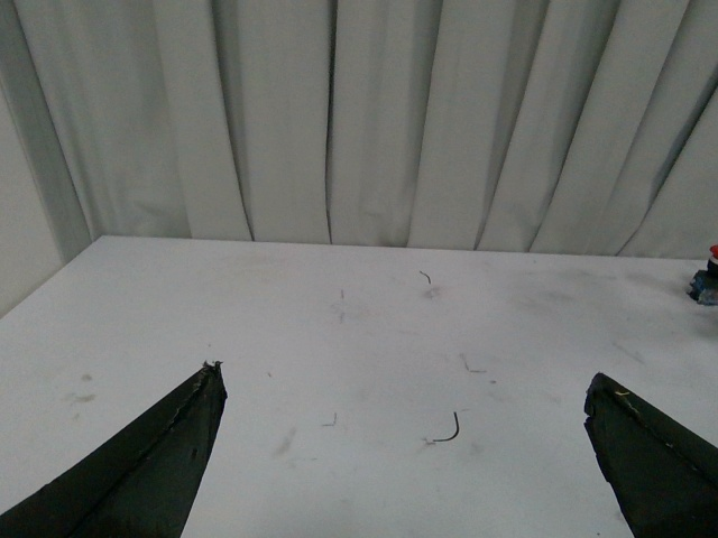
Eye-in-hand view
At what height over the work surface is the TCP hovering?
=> 10.2 in.
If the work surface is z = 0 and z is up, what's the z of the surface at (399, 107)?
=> 8.7 in.
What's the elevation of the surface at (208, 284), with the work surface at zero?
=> 0.0 in.
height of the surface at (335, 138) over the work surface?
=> 6.9 in.
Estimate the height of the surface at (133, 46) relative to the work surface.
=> 11.0 in.
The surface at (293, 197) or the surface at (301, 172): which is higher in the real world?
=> The surface at (301, 172).
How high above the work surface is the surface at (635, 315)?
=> 0.0 in.
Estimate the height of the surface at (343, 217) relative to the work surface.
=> 2.1 in.
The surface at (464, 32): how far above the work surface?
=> 12.2 in.
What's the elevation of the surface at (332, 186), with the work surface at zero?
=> 4.1 in.
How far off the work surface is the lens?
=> 13.0 in.
